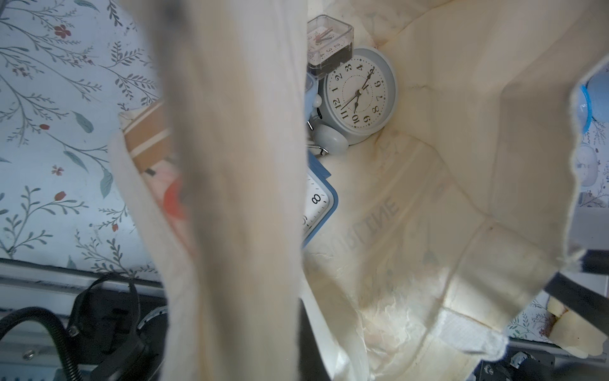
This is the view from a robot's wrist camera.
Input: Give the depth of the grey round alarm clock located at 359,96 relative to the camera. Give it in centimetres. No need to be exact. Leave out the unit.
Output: 22
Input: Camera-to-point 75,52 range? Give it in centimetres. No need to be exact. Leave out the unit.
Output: 24
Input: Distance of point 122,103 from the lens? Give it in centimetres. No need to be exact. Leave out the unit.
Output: 25
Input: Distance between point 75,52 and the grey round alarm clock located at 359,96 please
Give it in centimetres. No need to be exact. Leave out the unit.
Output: 32
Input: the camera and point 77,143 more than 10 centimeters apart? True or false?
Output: true
